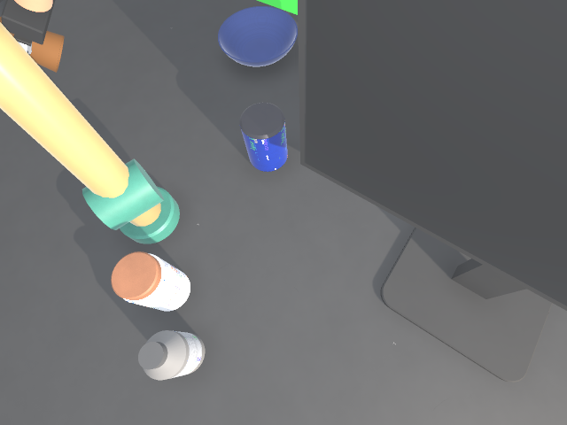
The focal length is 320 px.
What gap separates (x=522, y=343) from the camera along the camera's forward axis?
45.3 centimetres

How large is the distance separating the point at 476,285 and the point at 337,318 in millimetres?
207

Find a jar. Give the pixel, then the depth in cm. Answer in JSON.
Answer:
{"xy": [150, 282], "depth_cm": 40.1}

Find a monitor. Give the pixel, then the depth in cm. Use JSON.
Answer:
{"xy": [450, 156], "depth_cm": 27.7}

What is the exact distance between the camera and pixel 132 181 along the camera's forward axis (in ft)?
1.49

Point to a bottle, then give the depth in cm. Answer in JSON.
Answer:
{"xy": [171, 354], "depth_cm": 38.8}

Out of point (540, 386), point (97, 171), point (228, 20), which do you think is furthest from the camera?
point (228, 20)

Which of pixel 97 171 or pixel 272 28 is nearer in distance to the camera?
pixel 97 171

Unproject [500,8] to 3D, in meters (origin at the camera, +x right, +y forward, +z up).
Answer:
(0.117, 0.171, 0.110)

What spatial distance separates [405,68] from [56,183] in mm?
658

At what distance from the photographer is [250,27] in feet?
2.41

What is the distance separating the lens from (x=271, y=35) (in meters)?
0.73

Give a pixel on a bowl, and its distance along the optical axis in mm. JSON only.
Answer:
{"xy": [258, 35], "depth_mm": 738}

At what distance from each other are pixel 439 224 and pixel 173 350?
0.36 meters

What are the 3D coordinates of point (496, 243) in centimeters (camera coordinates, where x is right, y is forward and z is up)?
(22.7, 33.7, -3.3)

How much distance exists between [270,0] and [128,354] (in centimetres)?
99.5

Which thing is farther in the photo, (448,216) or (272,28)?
(272,28)

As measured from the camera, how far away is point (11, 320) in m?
0.52

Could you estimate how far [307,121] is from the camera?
0.36m

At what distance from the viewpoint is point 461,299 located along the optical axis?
1.577 feet

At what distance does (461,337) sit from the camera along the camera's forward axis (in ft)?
1.51
